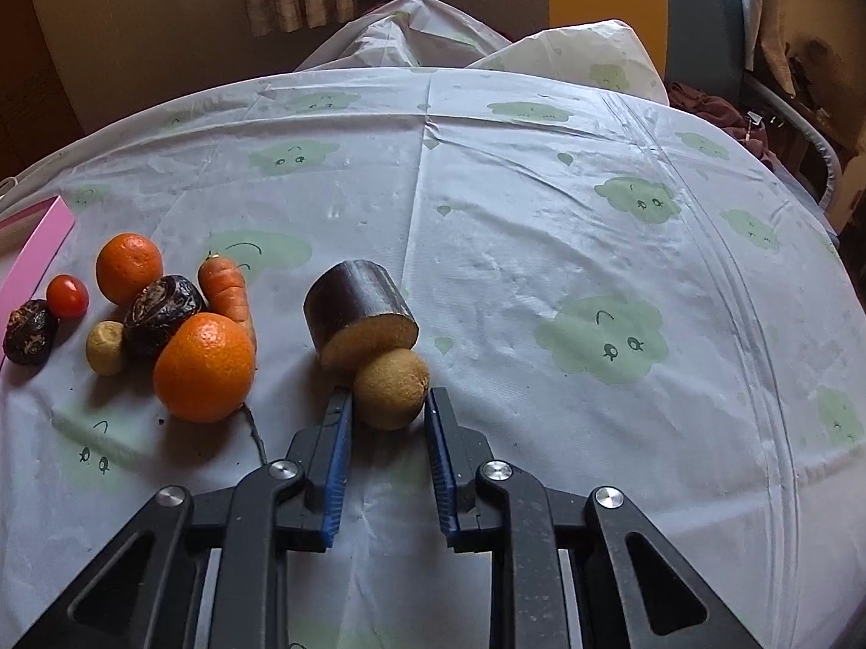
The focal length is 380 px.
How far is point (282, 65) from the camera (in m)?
1.01
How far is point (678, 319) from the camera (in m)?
0.14
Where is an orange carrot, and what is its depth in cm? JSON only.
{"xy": [227, 290], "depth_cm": 15.1}
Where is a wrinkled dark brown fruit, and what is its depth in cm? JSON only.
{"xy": [160, 313], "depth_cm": 13.8}
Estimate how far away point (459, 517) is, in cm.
6.8
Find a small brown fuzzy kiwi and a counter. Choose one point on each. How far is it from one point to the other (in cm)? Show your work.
Small brown fuzzy kiwi: pixel (392, 387), depth ~ 11.1 cm
Counter: pixel (512, 253), depth ~ 16.9 cm
Difference in the image plane ~ 7.5 cm
Depth difference = 16.9 - 11.1 = 5.8 cm
Total distance = sqrt(difference in the image plane**2 + depth difference**2) = sqrt(7.5**2 + 5.8**2) = 9.5 cm
